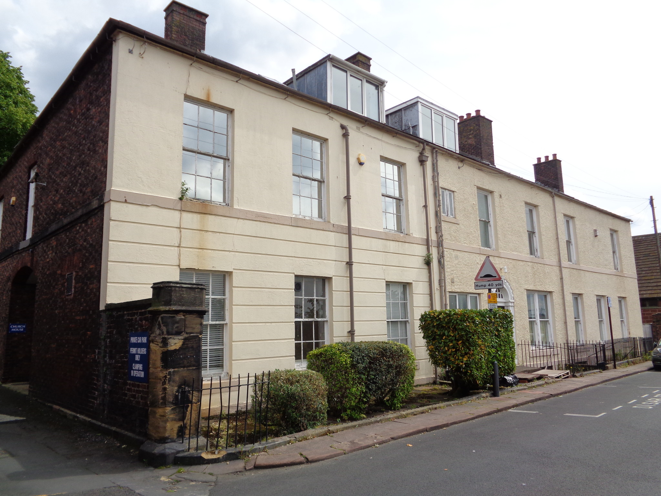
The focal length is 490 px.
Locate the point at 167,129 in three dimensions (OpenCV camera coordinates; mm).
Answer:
(-3222, -2339, 9633)

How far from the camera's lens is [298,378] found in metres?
8.16

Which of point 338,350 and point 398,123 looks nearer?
point 338,350

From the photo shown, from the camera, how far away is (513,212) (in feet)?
60.5

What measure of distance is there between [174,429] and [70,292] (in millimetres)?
4757

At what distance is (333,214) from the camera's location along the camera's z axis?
12234 mm

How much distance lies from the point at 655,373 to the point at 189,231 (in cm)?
1691

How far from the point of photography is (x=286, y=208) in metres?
11.3

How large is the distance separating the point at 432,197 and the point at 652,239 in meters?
23.6

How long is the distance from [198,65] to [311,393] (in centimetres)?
706

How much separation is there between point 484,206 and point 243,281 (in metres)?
10.7

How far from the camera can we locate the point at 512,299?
17.2 metres

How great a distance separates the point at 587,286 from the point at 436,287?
10.8 meters

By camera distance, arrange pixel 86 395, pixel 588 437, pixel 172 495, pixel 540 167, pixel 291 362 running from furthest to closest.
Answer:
pixel 540 167
pixel 291 362
pixel 86 395
pixel 588 437
pixel 172 495

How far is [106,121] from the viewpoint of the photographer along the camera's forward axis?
9.18m

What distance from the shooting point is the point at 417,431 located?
8.30 metres

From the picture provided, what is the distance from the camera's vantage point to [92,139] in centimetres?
977

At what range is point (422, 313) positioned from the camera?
1212 cm

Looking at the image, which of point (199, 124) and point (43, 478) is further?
point (199, 124)

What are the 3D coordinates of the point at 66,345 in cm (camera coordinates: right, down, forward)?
(-549, 201, 1009)

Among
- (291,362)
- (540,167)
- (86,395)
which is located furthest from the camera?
(540,167)

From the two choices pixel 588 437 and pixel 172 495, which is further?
pixel 588 437

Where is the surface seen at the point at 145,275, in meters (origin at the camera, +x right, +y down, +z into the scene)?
(-3.40, 0.51, 8.91)
